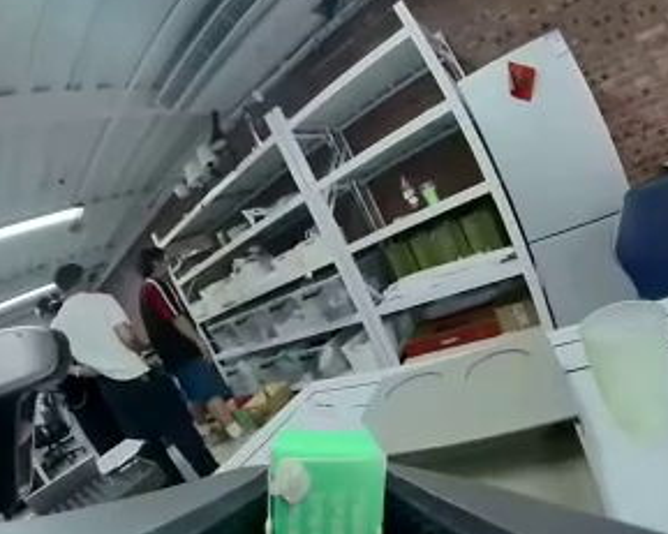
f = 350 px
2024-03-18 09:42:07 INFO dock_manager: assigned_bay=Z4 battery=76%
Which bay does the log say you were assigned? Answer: Bay Z4
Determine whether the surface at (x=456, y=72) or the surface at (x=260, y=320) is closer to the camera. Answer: surface at (x=456, y=72)
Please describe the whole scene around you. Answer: I'm in a room with a brick wall, a white ceiling and strip lights, and my view is tilted. White metal shelves hold clear bins, green containers and boxes, with a tall pale cabinet or fridge beside them bearing a red decoration. On the left, a person in a white top and another in a dark top stand near some equipment, while a bright green object is right in front of me.
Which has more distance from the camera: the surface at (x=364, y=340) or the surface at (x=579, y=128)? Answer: surface at (x=364, y=340)
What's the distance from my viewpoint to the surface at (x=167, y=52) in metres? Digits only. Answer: 2.16
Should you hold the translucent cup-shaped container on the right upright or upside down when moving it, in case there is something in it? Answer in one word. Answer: Upright
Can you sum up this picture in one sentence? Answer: A tilted view of a workshop or storage room shows a bright green object at my gripper, white shelving full of bins against a brick wall, and people standing on the left.
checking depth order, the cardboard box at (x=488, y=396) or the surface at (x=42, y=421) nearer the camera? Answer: cardboard box at (x=488, y=396)
